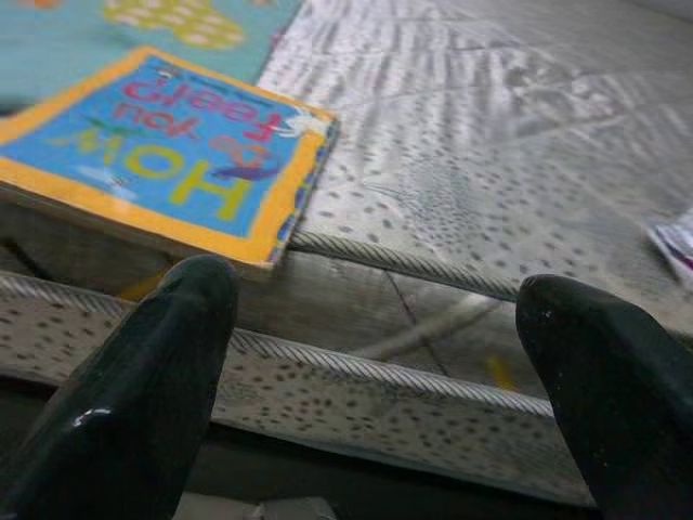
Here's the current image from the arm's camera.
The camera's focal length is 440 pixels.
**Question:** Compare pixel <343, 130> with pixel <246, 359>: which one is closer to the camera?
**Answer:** It looks like pixel <246, 359> is nearer.

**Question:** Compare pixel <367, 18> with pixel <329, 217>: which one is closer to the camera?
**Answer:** It looks like pixel <329, 217> is nearer.

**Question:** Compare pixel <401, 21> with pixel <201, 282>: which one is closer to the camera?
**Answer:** It looks like pixel <201, 282> is nearer.

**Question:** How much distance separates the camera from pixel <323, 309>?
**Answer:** I'd say 26.0 centimetres.

